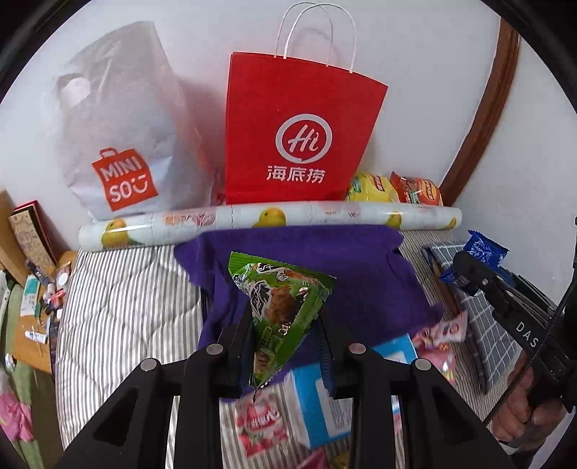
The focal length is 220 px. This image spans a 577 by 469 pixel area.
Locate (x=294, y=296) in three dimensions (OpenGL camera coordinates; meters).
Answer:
(0.004, -0.021, -0.101)

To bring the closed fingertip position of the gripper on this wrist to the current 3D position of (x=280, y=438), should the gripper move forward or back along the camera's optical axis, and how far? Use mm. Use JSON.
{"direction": "forward", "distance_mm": 52}

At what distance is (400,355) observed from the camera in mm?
214

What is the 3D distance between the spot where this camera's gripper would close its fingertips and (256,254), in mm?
208

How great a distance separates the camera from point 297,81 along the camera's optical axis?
22.1 centimetres

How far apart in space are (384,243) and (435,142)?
0.407 metres

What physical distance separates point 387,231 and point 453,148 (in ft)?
1.514

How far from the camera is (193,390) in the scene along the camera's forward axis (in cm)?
5.2

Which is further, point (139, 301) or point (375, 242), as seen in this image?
point (375, 242)

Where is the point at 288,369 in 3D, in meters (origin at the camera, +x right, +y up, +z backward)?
(0.004, -0.127, -0.214)

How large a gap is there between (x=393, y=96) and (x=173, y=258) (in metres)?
0.552

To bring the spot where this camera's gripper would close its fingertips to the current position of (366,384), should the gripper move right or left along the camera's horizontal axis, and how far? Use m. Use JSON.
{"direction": "right", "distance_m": 0.025}

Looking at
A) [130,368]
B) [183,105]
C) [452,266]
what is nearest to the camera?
[452,266]

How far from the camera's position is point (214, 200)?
0.379m

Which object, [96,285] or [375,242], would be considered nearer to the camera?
[96,285]

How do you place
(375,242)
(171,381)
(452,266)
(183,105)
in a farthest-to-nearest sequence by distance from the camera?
(375,242) > (183,105) > (452,266) > (171,381)

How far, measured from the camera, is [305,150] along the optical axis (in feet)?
1.020

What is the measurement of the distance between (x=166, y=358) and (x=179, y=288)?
0.103 metres

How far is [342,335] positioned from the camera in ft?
0.275

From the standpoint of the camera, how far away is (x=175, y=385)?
0.060 metres

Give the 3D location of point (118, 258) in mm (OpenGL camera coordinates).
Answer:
(-272, -13, -289)

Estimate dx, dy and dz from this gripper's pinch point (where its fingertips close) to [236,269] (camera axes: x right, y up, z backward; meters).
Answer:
(-0.030, 0.023, -0.006)

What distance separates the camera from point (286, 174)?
13.59 inches

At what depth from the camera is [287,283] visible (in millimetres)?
110

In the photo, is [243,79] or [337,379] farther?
[243,79]

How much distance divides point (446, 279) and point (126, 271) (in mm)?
412

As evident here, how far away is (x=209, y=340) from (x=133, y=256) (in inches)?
8.00
